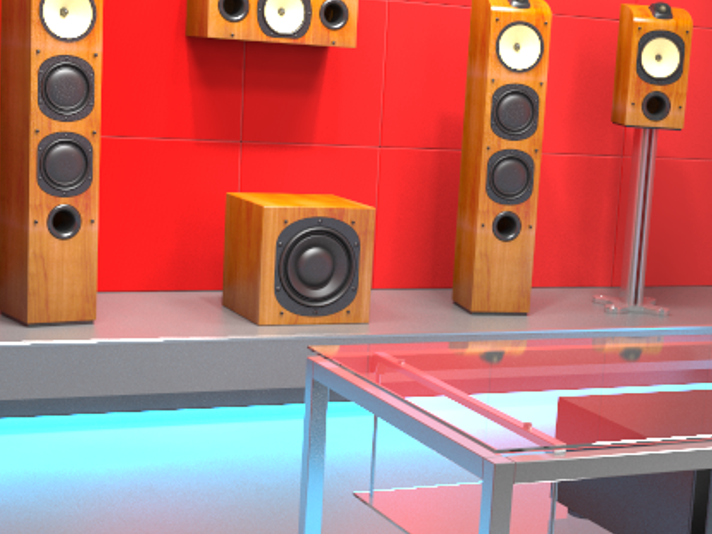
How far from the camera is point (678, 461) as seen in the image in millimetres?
1684

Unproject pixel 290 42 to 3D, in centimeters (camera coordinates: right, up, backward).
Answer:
(-20, 71, -490)

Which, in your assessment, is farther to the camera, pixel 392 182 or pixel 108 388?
pixel 392 182

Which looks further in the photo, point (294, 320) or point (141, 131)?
point (141, 131)

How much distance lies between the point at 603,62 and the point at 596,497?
12.6 ft

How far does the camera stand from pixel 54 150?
171 inches

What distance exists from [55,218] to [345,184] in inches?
43.1

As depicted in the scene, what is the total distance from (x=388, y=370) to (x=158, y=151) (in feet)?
10.4

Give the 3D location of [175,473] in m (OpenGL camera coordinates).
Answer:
(-0.45, -0.52, -3.90)

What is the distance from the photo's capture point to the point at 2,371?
4142 millimetres

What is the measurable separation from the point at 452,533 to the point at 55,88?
2.65 metres

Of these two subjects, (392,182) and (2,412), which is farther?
(392,182)

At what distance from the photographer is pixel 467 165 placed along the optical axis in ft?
16.6

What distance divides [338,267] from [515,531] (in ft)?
8.92

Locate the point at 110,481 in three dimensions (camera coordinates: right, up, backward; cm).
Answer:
(-60, -53, -380)

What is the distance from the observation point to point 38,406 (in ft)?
14.4

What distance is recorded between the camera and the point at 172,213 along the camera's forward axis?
508 centimetres

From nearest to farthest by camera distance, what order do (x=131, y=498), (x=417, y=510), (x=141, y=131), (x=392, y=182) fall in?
1. (x=417, y=510)
2. (x=131, y=498)
3. (x=141, y=131)
4. (x=392, y=182)

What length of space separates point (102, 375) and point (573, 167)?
2.16m

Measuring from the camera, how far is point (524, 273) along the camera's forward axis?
5.00 m

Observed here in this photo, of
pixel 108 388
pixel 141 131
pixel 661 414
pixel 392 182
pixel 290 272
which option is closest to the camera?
pixel 661 414

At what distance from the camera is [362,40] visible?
5.24 metres

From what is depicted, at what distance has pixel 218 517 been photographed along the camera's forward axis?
11.6 ft
